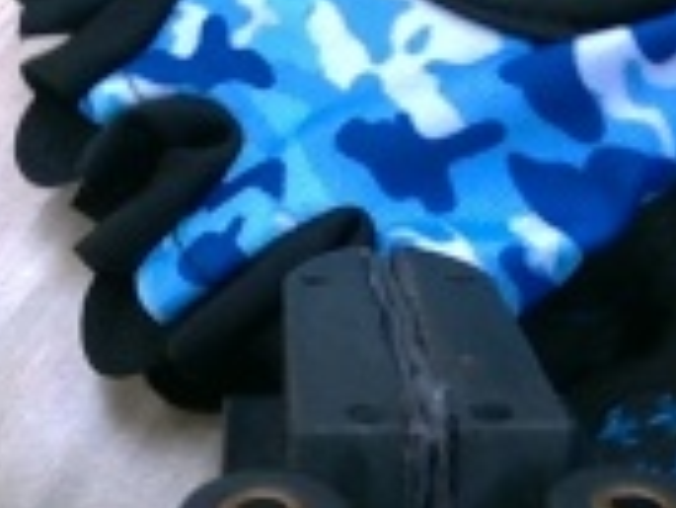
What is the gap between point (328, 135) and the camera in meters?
0.12

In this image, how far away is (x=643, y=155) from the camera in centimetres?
11.2

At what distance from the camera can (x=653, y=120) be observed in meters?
0.11

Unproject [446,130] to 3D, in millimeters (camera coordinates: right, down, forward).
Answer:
(12, -13, 118)

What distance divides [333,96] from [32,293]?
2.01 inches

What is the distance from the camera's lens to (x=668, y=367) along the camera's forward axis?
4.75 inches

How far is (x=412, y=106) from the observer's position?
0.12m

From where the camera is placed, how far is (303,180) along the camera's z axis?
0.397ft

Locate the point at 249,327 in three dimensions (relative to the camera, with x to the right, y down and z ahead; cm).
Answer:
(-0.9, 0.8, 11.0)

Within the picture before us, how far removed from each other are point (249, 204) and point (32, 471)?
0.04 meters

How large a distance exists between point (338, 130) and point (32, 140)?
0.150 feet

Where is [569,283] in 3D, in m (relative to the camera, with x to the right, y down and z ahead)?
(0.026, 0.003, 0.120)

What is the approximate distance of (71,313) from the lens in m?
0.14

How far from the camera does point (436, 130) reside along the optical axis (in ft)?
0.39

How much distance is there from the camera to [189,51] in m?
0.13

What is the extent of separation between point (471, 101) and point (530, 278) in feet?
0.07
